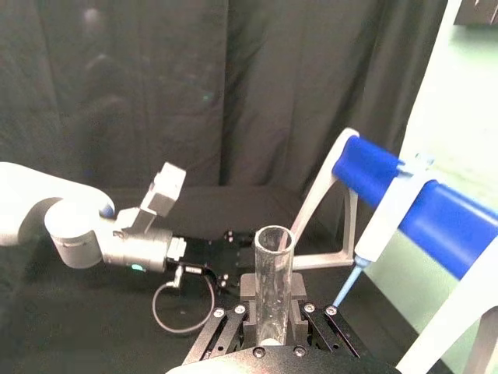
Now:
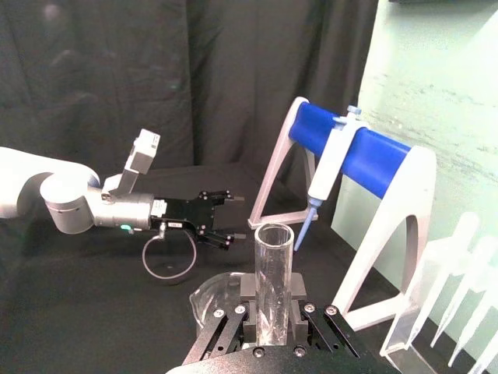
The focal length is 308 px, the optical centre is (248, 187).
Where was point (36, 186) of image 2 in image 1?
[42, 213]
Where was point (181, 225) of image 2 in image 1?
[200, 271]
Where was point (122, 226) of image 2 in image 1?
[133, 265]
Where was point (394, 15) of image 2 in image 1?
[460, 39]
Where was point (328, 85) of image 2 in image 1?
[375, 111]
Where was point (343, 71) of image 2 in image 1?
[393, 97]
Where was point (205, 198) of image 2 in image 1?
[231, 239]
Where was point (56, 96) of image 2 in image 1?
[83, 103]
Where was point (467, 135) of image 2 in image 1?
out of view
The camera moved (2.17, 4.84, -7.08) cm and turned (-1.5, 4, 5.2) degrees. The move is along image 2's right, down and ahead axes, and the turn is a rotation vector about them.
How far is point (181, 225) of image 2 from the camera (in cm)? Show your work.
Same point in image 1: (200, 271)
Lens distortion: small
Corrected for the turn = (200, 271) rotated by (1.5, -4, -5.2) degrees = (186, 268)
Parallax in y = 268 - 225 = 43 px
Pixels from centre = 268 - 187 = 81 px
Depth = (focal length * move down - pixels from centre * move ahead) / parallax = (308 * 4.84 - 81 * (-7.08)) / 43 = (1490.72 - (-573.48)) / 43 = 2064.2 / 43 = 48.0 cm
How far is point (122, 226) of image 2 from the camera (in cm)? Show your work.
Same point in image 1: (133, 265)
Lens distortion: small
Corrected for the turn = (133, 265) rotated by (1.5, -4, -5.2) degrees = (116, 270)
Parallax in y = 270 - 226 = 44 px
Pixels from centre = 270 - 187 = 83 px
Depth = (focal length * move down - pixels from centre * move ahead) / parallax = (308 * 4.84 - 83 * (-7.08)) / 44 = (1490.72 - (-587.64)) / 44 = 2078.36 / 44 = 47.2 cm
